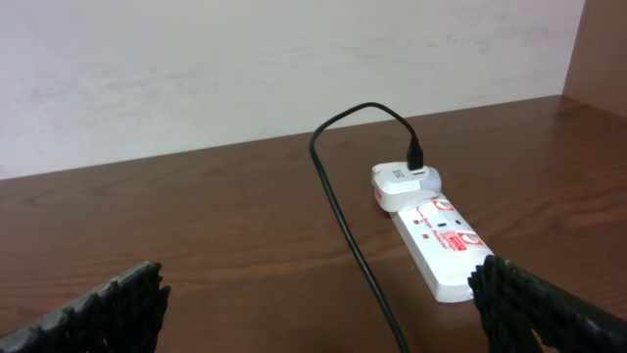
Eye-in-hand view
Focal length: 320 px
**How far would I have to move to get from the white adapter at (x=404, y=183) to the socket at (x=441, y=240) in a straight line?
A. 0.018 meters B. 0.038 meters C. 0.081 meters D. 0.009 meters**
C

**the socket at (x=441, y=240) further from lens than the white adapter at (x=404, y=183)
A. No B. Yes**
A

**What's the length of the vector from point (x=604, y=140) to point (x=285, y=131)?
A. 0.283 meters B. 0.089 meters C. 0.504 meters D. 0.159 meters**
C

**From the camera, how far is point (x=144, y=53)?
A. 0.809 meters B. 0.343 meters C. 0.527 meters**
C

